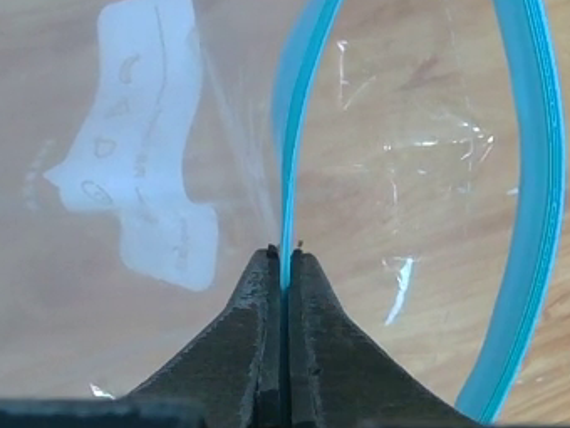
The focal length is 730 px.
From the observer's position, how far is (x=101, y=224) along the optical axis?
1.029 ft

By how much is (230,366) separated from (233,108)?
236 mm

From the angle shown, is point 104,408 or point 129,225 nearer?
point 104,408

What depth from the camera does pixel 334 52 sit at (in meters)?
0.320

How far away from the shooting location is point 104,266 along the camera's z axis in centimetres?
31.6

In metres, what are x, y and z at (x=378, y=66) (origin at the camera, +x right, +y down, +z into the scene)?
(0.042, -0.066, 0.323)

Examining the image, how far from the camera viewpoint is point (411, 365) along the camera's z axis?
0.344 metres

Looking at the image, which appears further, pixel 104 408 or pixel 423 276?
pixel 423 276

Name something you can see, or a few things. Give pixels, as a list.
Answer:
- teal zipper (302,59)

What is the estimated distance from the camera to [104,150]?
310 mm

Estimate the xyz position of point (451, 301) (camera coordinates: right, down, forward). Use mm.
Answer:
(79, 41, 343)

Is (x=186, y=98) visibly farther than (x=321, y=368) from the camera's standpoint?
Yes

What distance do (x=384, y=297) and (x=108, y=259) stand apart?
0.126 metres

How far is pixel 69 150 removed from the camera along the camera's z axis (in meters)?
0.308

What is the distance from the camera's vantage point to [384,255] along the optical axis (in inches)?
13.21

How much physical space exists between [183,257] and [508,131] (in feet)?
0.529

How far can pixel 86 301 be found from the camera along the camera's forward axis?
1.040 ft

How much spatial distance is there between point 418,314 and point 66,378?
161 millimetres
